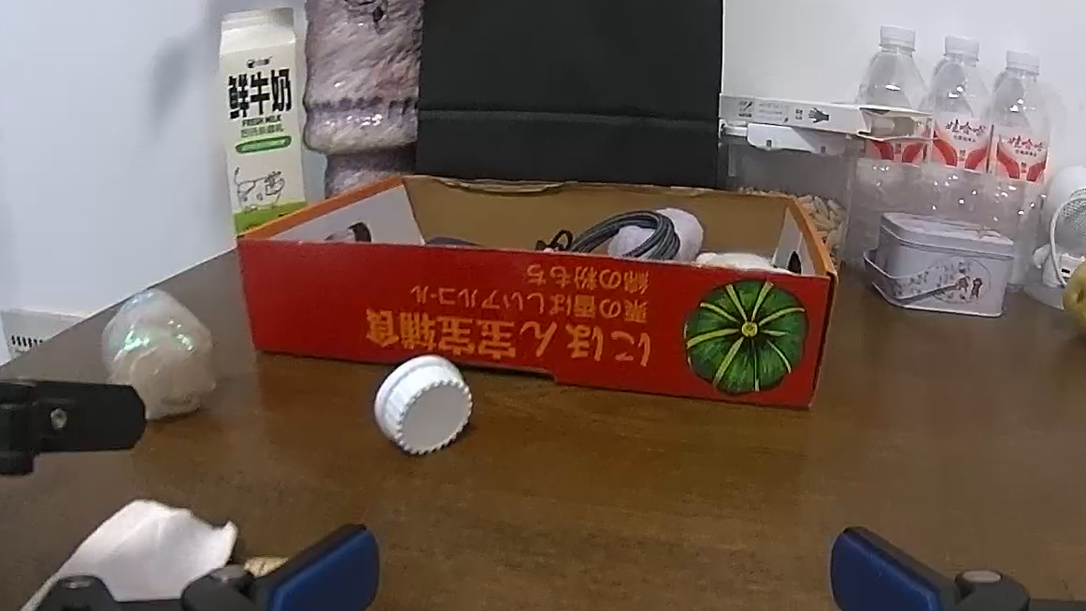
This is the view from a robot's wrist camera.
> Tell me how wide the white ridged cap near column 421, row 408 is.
about 0.040 metres
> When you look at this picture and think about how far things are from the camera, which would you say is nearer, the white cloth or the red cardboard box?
the white cloth
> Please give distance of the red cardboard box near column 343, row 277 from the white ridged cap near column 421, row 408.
about 0.118 metres
